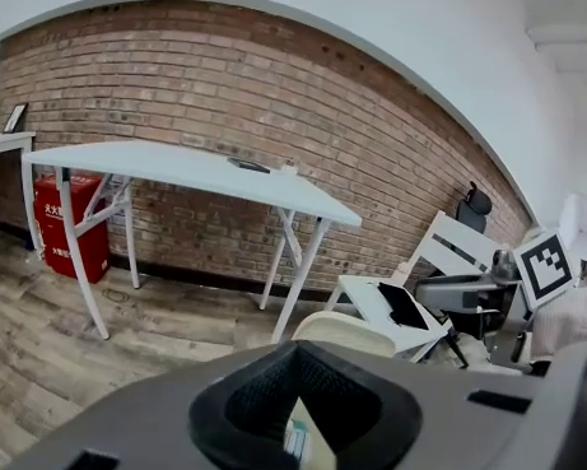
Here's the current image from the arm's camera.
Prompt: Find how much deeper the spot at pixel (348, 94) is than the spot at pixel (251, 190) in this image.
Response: 17.5 in

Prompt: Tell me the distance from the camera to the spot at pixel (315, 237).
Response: 20.2 in

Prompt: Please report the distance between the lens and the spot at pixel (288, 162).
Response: 27.5 in

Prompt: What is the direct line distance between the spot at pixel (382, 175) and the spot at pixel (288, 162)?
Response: 22.9 in

